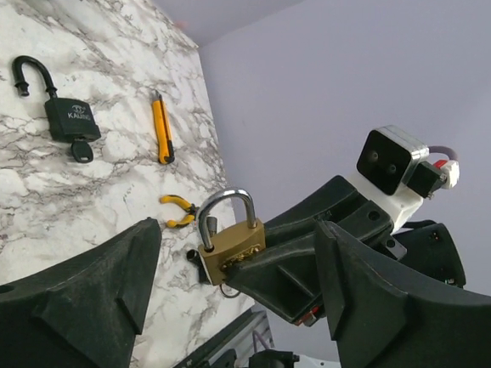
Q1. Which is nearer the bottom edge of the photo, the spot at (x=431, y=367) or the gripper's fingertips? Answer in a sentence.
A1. The spot at (x=431, y=367) is closer to the bottom edge than the gripper's fingertips.

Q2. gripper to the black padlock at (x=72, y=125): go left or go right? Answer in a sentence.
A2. The side of the gripper that the black padlock at (x=72, y=125) is on is the left.

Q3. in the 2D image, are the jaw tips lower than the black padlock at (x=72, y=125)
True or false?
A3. True.

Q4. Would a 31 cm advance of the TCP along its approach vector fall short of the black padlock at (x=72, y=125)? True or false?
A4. false

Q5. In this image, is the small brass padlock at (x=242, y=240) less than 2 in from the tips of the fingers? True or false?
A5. true

